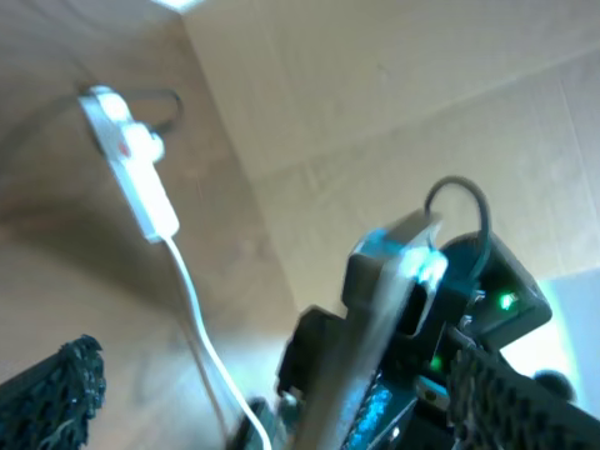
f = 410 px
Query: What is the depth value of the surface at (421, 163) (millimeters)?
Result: 853 millimeters.
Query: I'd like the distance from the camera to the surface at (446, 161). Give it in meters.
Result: 0.840 meters.
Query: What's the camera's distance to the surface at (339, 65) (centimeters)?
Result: 83.9 centimeters.
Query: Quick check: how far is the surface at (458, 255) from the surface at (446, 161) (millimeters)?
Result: 614 millimeters.
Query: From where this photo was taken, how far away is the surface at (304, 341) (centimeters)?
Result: 23.7 centimeters.
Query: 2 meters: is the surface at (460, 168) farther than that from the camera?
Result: No.
